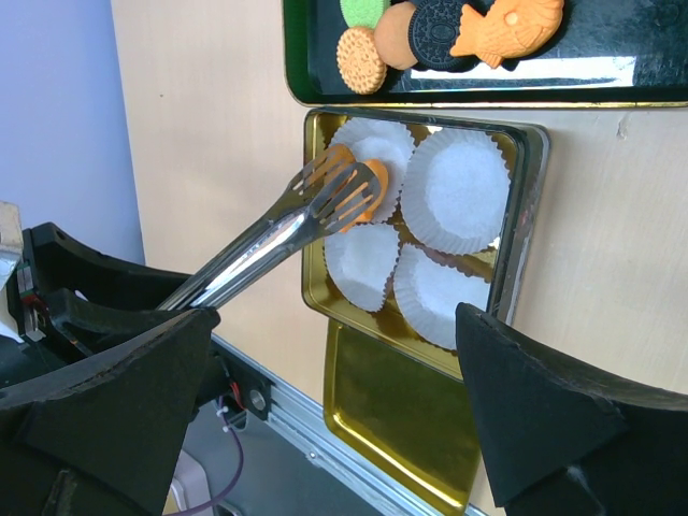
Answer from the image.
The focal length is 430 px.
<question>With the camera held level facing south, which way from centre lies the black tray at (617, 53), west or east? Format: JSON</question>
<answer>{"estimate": "west"}</answer>
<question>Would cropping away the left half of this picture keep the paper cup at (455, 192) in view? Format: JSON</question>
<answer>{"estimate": "yes"}</answer>
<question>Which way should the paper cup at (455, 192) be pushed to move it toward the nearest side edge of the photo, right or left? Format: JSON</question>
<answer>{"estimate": "right"}</answer>
